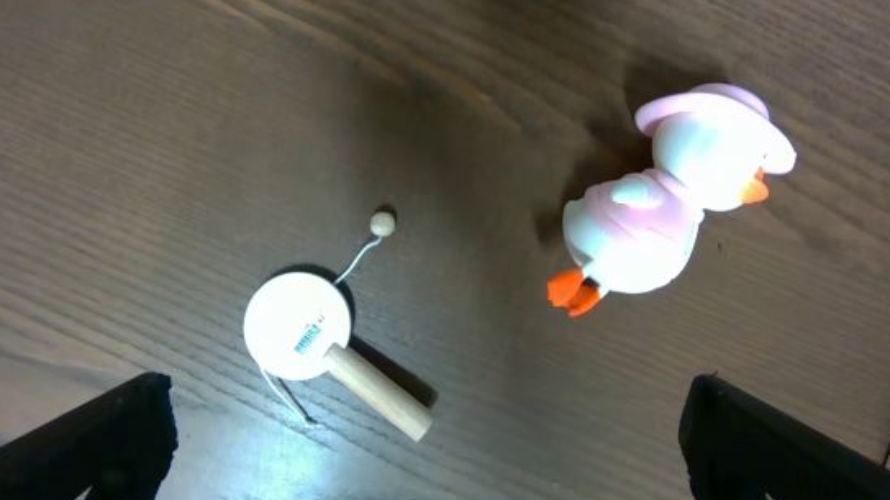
> After the wrist spins the camera half a turn around its viewing axis, where would the wooden handle be relative to the pink-and-white toy: left or right?
right
> If the pink-and-white toy shifted slightly left in the frame, would the horizontal distance between the pink-and-white toy and the wooden handle shrink?
yes
